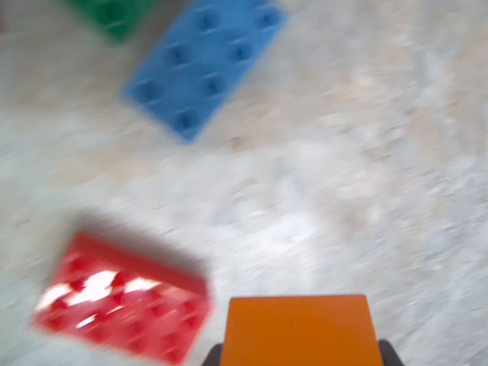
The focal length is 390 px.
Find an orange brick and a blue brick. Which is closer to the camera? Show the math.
Orange brick: at (301, 335), depth ≈ 7.7 cm
Blue brick: at (206, 49), depth ≈ 14.8 cm
Compare the depths: 7.7 < 14.8
Closer: orange brick
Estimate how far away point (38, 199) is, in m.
0.153
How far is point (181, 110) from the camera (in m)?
0.149
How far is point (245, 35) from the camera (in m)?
0.154
